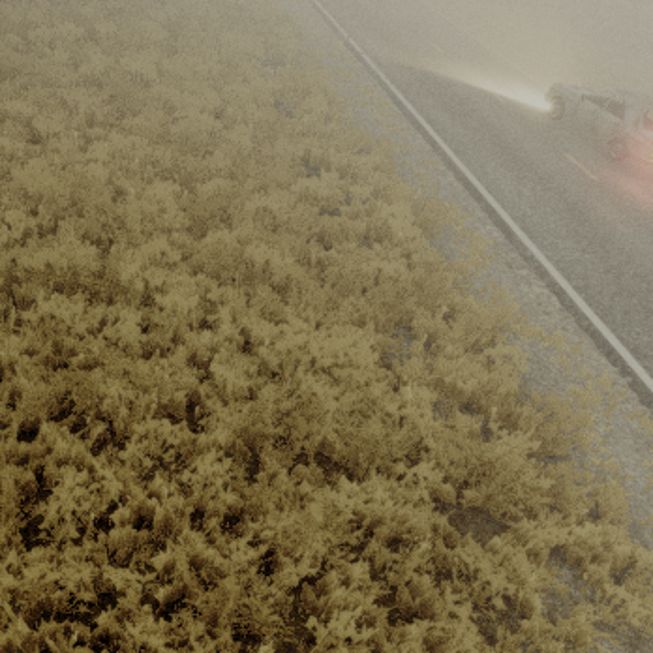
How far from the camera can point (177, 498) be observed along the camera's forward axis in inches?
196

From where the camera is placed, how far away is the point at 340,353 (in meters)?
6.97

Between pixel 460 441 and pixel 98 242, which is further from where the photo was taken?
pixel 98 242

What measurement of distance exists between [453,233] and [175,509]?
25.7 feet

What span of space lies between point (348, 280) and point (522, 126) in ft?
36.4

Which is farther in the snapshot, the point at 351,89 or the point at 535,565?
the point at 351,89

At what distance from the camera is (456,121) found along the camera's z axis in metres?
16.2

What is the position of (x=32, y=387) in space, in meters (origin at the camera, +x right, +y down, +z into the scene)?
(-2.72, 0.56, 5.24)

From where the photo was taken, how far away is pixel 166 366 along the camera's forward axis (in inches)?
232

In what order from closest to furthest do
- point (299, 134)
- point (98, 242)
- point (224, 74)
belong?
point (98, 242) < point (299, 134) < point (224, 74)

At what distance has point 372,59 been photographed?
764 inches

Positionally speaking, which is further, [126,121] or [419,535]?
[126,121]

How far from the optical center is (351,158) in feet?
38.8

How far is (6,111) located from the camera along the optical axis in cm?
1002

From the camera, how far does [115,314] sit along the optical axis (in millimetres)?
6710

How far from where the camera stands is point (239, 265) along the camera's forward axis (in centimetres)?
801

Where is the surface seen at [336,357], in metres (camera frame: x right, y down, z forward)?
(0.09, 0.38, 7.23)

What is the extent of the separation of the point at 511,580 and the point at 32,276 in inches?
236

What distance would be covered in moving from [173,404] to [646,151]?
14.5 metres

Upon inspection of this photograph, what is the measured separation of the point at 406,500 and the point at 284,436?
1361mm

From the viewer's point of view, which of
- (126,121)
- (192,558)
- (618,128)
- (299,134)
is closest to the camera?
(192,558)

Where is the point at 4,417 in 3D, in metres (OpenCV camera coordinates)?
(-2.99, 0.84, 5.22)

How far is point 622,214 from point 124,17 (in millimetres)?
12595
